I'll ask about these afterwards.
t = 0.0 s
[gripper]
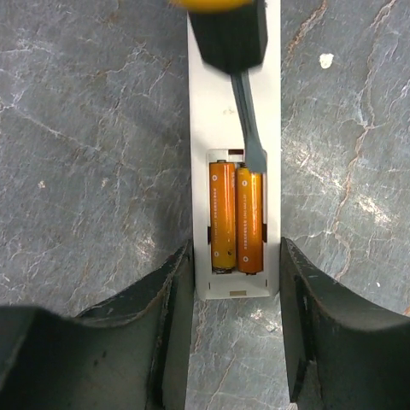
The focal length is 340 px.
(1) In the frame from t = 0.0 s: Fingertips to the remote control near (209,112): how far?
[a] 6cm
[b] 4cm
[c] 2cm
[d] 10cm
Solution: a
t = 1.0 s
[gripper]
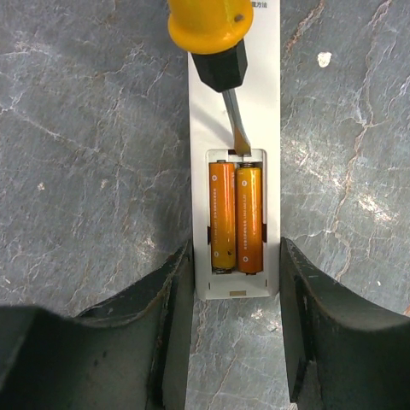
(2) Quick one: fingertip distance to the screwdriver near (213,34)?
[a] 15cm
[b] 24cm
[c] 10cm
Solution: c
